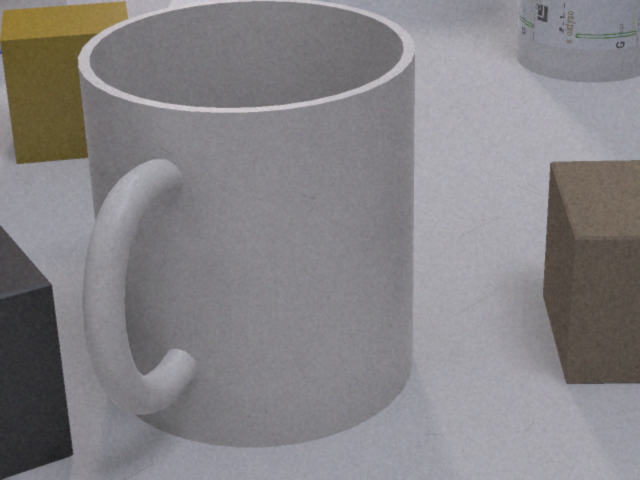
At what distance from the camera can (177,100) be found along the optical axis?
16.74 inches

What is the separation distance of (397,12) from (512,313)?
305 mm

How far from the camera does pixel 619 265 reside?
1.283ft

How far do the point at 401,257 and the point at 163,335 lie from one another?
0.068m

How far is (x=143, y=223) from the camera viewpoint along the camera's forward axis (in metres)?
0.364

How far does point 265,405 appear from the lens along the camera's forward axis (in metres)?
0.380

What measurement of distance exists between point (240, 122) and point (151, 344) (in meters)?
0.074

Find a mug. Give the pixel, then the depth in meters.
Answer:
(250, 218), 0.354 meters

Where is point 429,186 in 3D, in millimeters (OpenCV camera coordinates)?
(41, -20, 532)

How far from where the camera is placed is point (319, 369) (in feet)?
1.242

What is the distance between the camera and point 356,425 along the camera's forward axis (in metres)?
0.394

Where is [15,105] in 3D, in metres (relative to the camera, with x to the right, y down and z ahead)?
(-0.118, -0.052, 0.548)

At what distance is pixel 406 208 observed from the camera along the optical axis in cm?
38.6

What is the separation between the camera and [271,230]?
0.356 m

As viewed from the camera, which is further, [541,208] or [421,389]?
[541,208]

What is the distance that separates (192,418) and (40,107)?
207 millimetres

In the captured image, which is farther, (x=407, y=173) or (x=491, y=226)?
(x=491, y=226)

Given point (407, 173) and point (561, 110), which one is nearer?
point (407, 173)
